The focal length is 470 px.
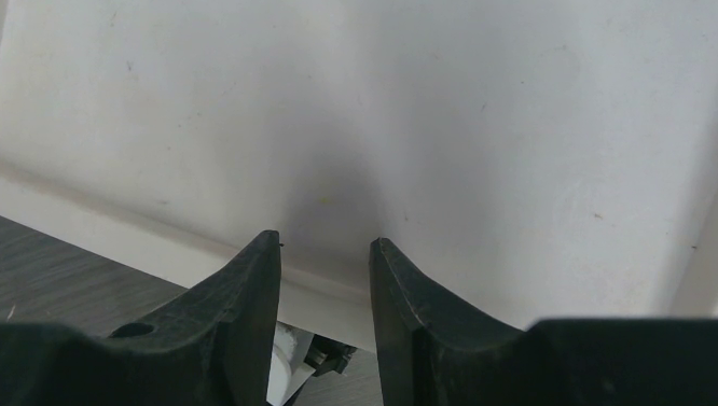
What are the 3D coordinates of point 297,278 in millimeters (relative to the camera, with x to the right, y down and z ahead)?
(-21, 25, 153)

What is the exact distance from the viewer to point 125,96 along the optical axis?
0.153 m

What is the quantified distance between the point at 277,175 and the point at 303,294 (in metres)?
0.040

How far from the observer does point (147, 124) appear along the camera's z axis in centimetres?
15.3

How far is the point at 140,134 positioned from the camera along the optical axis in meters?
0.154

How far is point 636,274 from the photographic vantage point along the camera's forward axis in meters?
0.145

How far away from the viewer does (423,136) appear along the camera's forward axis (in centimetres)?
14.5

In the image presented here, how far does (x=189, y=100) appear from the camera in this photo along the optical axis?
0.151m

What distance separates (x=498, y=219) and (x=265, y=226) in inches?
2.93

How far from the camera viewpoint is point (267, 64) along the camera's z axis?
14.7cm

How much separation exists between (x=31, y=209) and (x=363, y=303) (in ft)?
0.385

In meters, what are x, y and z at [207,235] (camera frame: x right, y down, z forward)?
(-0.052, 0.011, 0.156)

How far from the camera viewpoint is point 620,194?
142 millimetres

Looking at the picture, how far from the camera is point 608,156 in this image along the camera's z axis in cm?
14.1

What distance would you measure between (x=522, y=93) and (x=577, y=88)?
0.016 metres

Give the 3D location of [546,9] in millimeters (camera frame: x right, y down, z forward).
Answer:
(54, -57, 137)

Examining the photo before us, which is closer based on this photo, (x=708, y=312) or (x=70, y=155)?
(x=708, y=312)

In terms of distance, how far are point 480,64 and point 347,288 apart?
0.081 metres

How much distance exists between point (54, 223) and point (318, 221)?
91mm
